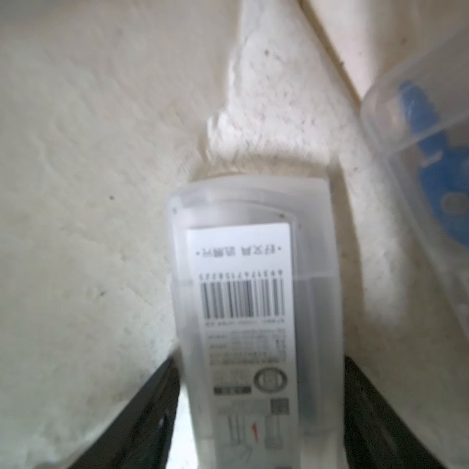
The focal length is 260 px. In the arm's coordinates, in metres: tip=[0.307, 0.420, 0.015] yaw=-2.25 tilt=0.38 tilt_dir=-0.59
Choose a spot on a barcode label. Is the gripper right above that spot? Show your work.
Barcode label: pixel (238, 298)
Spot straight below the gripper: (260, 379)
Error right in the picture ≈ -0.005 m
Error up in the picture ≈ 0.035 m
Picture right, in the arm's axes = (cos(yaw), sin(yaw)) = (cos(-2.25), sin(-2.25)) = (-0.628, -0.778)
Picture up, in the arm's axes = (-sin(yaw), cos(yaw)) = (0.778, -0.628)
Move = error right × picture right + error up × picture up = -0.005 × (-0.628, -0.778) + 0.035 × (0.778, -0.628) = (0.030, -0.018) m
Target = tip + move = (0.307, 0.420) + (0.030, -0.018) = (0.337, 0.402) m
Distance to move = √(0.030² + (-0.018)²) = 0.035 m
Lined up (within 0.02 m)? 0.035 ≥ 0.02, so no
